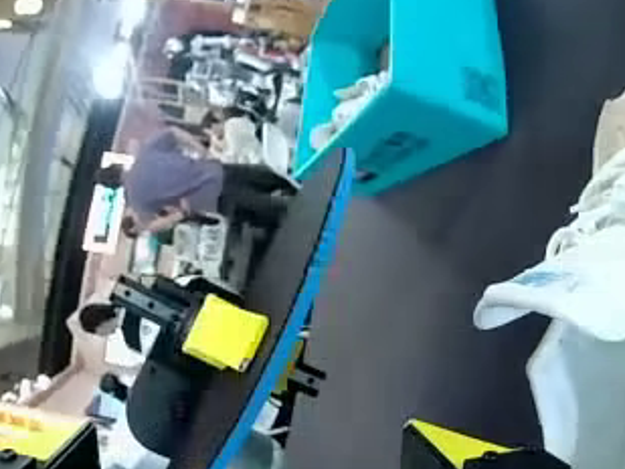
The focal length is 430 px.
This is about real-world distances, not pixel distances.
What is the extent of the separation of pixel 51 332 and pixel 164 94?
14.596ft

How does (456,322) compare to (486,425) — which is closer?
(486,425)

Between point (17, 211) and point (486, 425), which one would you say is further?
point (17, 211)

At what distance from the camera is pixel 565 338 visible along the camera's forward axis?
18.2 cm

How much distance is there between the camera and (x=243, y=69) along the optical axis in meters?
4.56

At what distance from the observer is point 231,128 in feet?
14.96

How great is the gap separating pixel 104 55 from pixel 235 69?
2649 millimetres

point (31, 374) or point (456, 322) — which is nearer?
point (456, 322)

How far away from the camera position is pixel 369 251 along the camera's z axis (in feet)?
2.29

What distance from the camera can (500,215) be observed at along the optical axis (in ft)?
1.31

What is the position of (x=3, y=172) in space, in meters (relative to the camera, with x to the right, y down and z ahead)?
(-4.838, -1.111, 5.420)

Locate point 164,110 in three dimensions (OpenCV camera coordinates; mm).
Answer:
(-2105, -1866, 5800)

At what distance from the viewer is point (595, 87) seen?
0.29 metres

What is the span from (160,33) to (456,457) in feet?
21.47

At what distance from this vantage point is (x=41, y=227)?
5.86 meters

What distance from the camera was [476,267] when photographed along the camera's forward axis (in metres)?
0.42

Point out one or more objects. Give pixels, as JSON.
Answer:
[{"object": "insole", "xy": [280, 265]}]

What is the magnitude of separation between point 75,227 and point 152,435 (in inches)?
279.35
